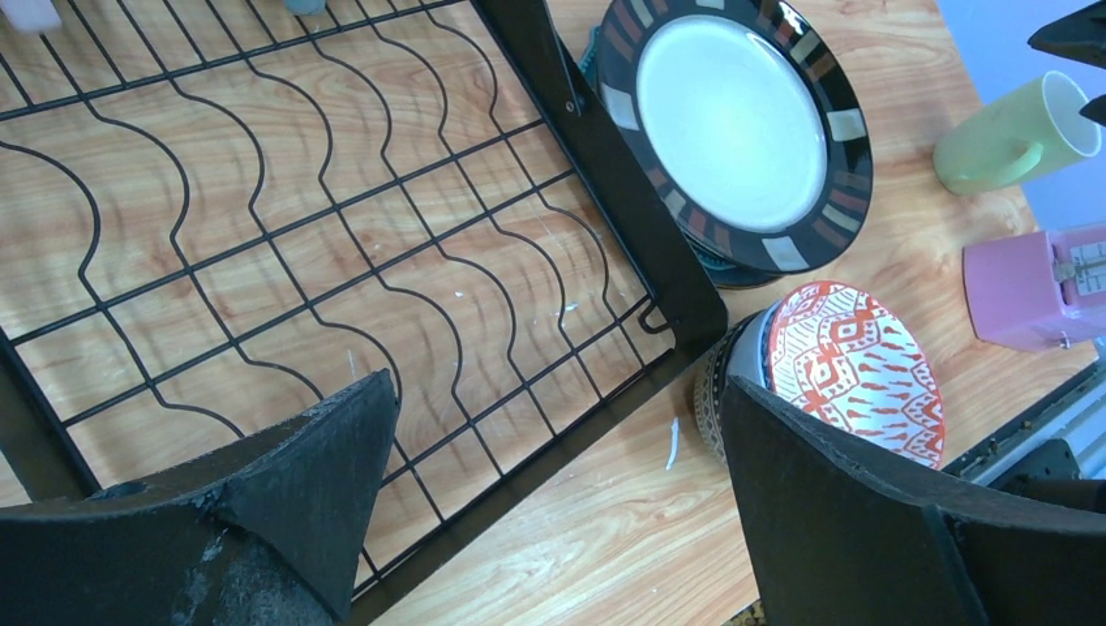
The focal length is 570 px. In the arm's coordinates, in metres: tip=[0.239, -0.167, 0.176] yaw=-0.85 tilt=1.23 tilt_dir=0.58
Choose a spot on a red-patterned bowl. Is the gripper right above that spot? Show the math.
Red-patterned bowl: at (851, 372)
Going straight down, the gripper lands at: (438, 439)
Gap right in the picture ≈ 0.229 m
Gap up in the picture ≈ 0.046 m
Picture right, in the arm's axes = (cos(yaw), sin(yaw)) = (cos(-0.85), sin(-0.85)) = (0.660, -0.751)
Picture up, in the arm's axes = (-sin(yaw), cos(yaw)) = (0.751, 0.660)
Move = gap right * picture right + gap up * picture up = 0.229 * (0.660, -0.751) + 0.046 * (0.751, 0.660) = (0.186, -0.142) m
New position = tip + move = (0.239, -0.167) + (0.186, -0.142) = (0.425, -0.309) m
Length of the move = sqrt(0.186^2 + (-0.142)^2) = 0.234 m
Lined up (within 0.02 m)? 0.234 >= 0.02, so no
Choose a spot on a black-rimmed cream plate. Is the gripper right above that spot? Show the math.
Black-rimmed cream plate: at (727, 97)
Going straight down, the gripper lands at: (438, 439)
Gap right in the picture ≈ 0.169 m
Gap up in the picture ≈ 0.236 m
Picture right, in the arm's axes = (cos(yaw), sin(yaw)) = (cos(-0.85), sin(-0.85)) = (0.660, -0.751)
Picture up, in the arm's axes = (-sin(yaw), cos(yaw)) = (0.751, 0.660)
Move = gap right * picture right + gap up * picture up = 0.169 * (0.660, -0.751) + 0.236 * (0.751, 0.660) = (0.289, 0.029) m
New position = tip + move = (0.239, -0.167) + (0.289, 0.029) = (0.528, -0.138) m
Length of the move = sqrt(0.289^2 + 0.029^2) = 0.290 m
Lined up (within 0.02 m)? 0.290 >= 0.02, so no
